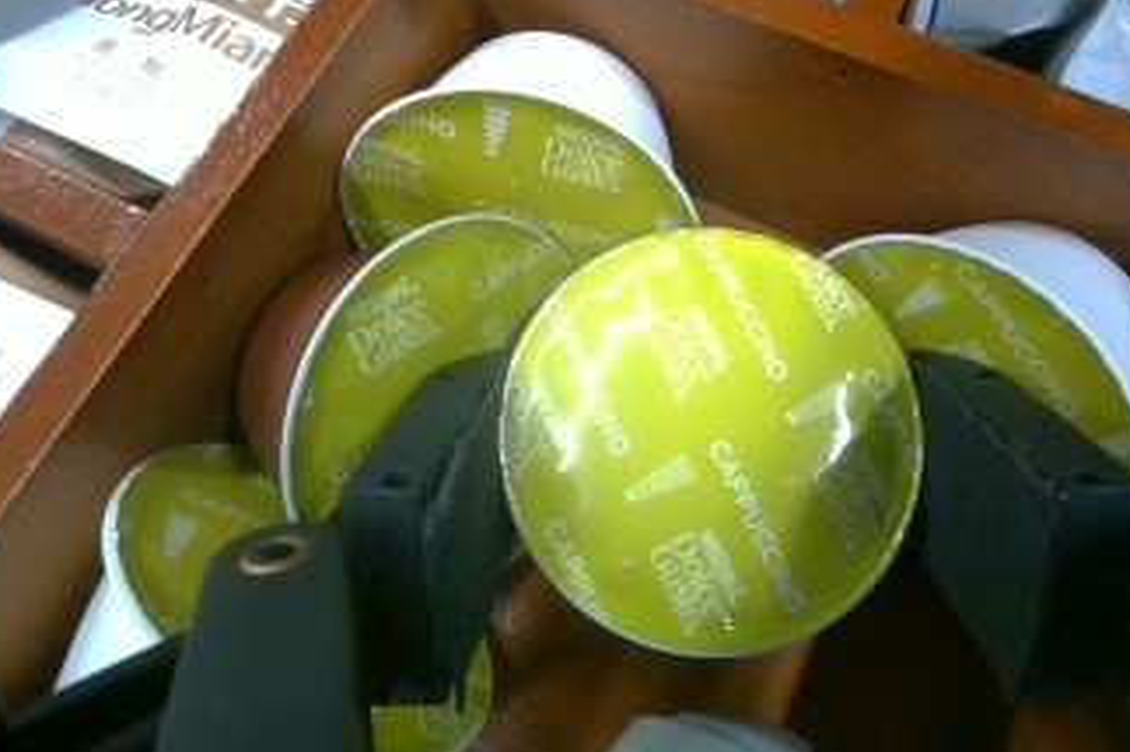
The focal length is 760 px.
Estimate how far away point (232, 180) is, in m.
0.093
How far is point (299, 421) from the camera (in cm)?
8.2
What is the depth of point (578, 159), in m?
0.100
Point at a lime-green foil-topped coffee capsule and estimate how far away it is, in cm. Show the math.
Position in the image: (711, 410)
Opposite edges: (685, 231), (737, 651)
Apparent size = √((737 − 685)² + (651 − 231)²) = 423 px
True size ≈ 4.7 cm
Distance = focal length × true size / apparent size = 760 × 4.7 / 423 = 8.4 cm
